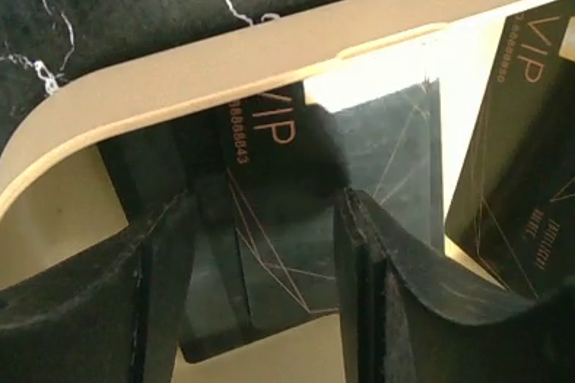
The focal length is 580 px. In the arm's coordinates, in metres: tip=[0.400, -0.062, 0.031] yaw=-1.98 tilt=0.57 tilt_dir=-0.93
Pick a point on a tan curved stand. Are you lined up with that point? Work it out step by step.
Tan curved stand: at (54, 208)
Spot straight below the gripper: (260, 194)
Offset right in the picture ≈ -0.051 m
Offset up in the picture ≈ -0.001 m
Picture right, in the arm's axes = (cos(yaw), sin(yaw)) = (cos(-1.98), sin(-1.98)) = (-0.398, -0.917)
Picture up, in the arm's axes = (-sin(yaw), cos(yaw)) = (0.917, -0.398)
Move = offset right × picture right + offset up × picture up = -0.051 × (-0.398, -0.917) + (-0.001) × (0.917, -0.398) = (0.019, 0.047) m
Goal = tip + move = (0.400, -0.062) + (0.019, 0.047) = (0.419, -0.015) m
Distance to move = √(0.019² + 0.047²) = 0.051 m
Lined up (within 0.02 m)? 0.051 ≥ 0.02, so no
